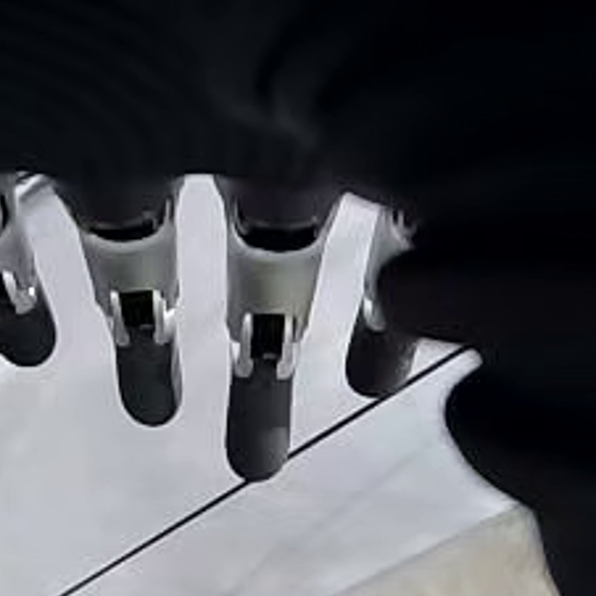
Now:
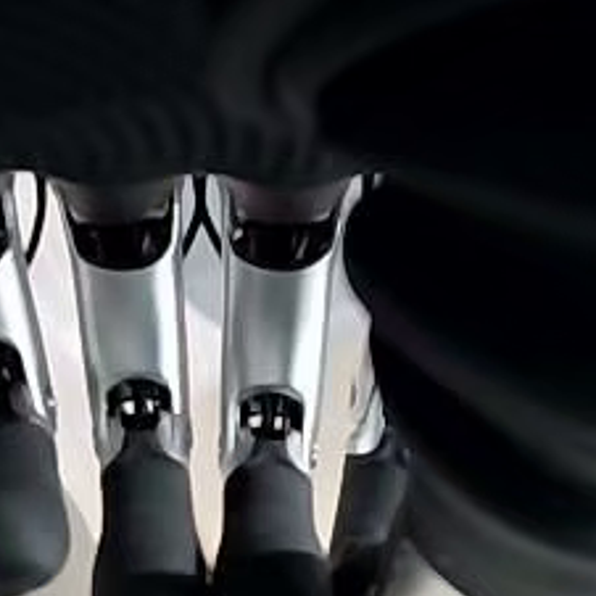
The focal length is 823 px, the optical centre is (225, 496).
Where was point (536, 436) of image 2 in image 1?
on the gripper
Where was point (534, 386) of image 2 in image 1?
on the gripper
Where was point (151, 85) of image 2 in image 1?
on the gripper
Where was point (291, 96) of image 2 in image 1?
on the gripper
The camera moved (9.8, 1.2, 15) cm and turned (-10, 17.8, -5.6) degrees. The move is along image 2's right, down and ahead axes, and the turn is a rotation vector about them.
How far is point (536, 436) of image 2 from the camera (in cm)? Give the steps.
In image 1: it moves with the camera, so can't triangulate
Depth by eye ≈ 7.5 cm
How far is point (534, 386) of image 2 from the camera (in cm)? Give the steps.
In image 1: it moves with the camera, so can't triangulate
Depth by eye ≈ 6.9 cm
